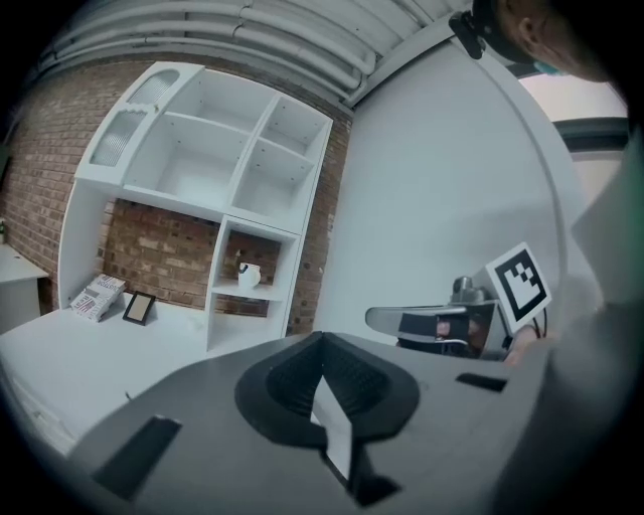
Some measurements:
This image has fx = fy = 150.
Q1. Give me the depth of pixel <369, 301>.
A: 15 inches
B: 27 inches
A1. B: 27 inches

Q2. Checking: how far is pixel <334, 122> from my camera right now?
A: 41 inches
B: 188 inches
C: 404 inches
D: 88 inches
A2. A: 41 inches

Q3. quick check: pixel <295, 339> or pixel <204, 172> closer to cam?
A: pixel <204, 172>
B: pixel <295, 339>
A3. B: pixel <295, 339>

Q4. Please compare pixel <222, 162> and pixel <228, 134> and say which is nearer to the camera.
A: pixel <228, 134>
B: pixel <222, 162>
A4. A: pixel <228, 134>

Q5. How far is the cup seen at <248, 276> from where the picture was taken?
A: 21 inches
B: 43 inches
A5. A: 21 inches

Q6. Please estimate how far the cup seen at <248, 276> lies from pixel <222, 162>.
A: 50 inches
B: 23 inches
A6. B: 23 inches

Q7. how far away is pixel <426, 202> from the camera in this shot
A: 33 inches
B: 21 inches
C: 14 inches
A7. B: 21 inches

